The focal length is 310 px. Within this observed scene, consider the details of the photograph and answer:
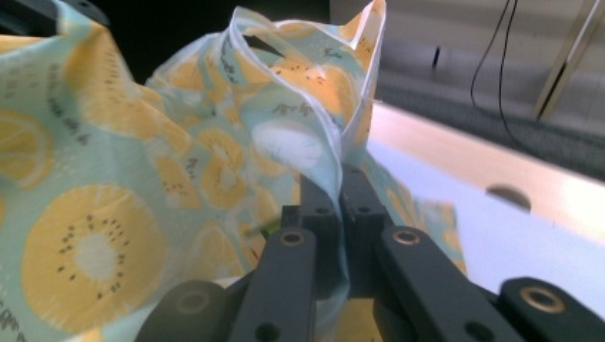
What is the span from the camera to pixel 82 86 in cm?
9.3

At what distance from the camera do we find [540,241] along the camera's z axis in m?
0.305

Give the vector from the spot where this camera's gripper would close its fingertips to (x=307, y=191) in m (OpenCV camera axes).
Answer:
(-0.007, 0.000, -0.022)

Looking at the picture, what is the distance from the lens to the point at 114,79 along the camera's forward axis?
99 mm

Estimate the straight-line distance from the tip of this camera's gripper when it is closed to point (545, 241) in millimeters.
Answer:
308

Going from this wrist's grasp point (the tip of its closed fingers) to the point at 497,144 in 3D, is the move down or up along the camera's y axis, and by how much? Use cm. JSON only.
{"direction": "up", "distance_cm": 11.4}

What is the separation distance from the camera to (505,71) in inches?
61.71

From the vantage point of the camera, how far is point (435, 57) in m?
1.753

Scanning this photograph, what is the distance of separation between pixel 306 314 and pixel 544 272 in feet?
1.084

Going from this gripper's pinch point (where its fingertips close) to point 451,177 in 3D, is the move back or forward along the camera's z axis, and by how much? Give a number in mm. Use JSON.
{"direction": "forward", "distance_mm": 263}

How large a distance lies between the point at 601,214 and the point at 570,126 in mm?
1255

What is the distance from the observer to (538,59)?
119.8 cm

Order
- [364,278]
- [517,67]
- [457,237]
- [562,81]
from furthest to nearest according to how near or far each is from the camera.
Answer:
[517,67], [562,81], [457,237], [364,278]

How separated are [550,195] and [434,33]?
1.216 meters

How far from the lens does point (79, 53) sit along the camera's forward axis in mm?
92

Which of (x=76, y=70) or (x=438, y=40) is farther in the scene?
(x=438, y=40)

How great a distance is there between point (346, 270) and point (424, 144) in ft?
1.341

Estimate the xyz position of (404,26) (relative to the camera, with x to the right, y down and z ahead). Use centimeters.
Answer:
(47.0, -66.2, 141.5)

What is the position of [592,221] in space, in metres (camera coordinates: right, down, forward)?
(0.309, 0.054, 0.327)

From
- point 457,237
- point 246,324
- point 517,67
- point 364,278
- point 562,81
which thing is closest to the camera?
point 246,324

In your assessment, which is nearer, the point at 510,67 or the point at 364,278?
the point at 364,278

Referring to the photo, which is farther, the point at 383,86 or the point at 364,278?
the point at 383,86

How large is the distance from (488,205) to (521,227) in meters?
0.036

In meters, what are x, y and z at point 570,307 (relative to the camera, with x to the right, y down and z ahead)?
(0.046, 0.023, 0.053)

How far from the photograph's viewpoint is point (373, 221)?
77mm

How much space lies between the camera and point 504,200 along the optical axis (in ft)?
1.205

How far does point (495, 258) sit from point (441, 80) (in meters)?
1.532
